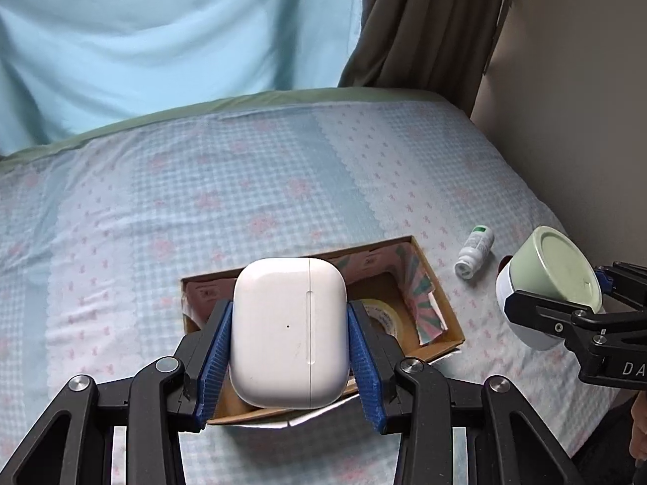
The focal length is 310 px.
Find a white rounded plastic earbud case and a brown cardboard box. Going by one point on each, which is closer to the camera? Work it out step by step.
White rounded plastic earbud case: pixel (288, 358), depth ≈ 9.5 cm
Brown cardboard box: pixel (379, 286), depth ≈ 45.7 cm
Depths: 9.5 < 45.7
Closer: white rounded plastic earbud case
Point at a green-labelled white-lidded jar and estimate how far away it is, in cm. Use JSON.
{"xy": [548, 266], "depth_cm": 12.2}
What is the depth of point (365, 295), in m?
0.447
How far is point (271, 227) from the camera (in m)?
0.509
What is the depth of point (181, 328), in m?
0.400
